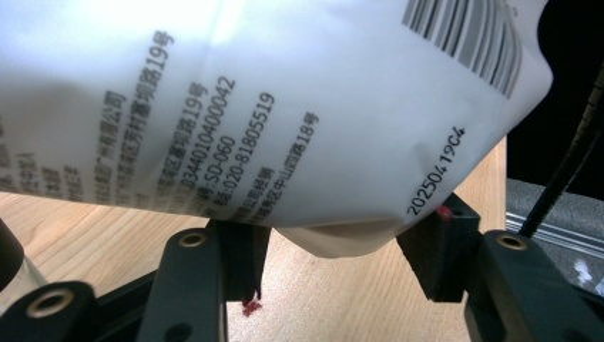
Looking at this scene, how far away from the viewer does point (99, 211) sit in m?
0.21

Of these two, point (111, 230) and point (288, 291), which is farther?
point (111, 230)

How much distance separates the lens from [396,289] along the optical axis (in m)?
0.16

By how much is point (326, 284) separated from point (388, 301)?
31mm

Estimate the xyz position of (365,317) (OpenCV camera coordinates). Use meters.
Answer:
(0.030, 0.069, 0.147)

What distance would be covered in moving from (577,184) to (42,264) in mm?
1266

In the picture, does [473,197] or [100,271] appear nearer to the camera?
[100,271]

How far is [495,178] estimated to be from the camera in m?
0.23

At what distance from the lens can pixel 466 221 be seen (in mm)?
72

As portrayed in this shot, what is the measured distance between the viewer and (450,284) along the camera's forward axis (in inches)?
3.01

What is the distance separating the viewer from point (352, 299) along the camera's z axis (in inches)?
6.06

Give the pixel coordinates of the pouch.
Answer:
(285, 107)

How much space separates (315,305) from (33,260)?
16.3cm

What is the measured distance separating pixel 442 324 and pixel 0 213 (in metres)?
0.28

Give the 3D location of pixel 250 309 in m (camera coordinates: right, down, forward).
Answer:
(-0.025, 0.067, 0.150)

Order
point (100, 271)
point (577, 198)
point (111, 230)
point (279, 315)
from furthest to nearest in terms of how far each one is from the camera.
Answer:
1. point (577, 198)
2. point (111, 230)
3. point (100, 271)
4. point (279, 315)

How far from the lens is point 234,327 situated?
14.3 centimetres

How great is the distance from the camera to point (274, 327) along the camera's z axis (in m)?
0.14
